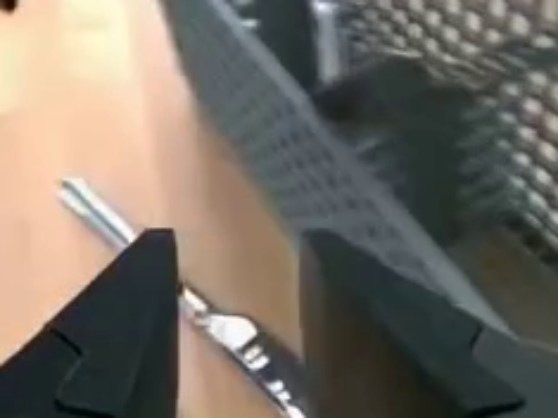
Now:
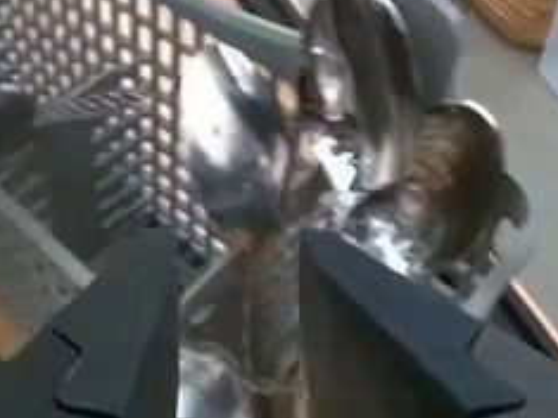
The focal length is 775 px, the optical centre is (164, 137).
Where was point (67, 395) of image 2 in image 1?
on the gripper
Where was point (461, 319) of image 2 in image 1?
on the gripper
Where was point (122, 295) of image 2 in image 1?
on the gripper
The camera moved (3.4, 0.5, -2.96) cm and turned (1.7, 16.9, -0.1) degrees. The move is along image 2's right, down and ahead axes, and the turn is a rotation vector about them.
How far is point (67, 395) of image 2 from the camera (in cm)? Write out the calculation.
Match in image 1: it moves with the camera, so can't triangulate
Depth by eye ≈ 6.2 cm
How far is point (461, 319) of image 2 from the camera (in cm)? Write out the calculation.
Match in image 1: it moves with the camera, so can't triangulate
Depth by eye ≈ 7.6 cm
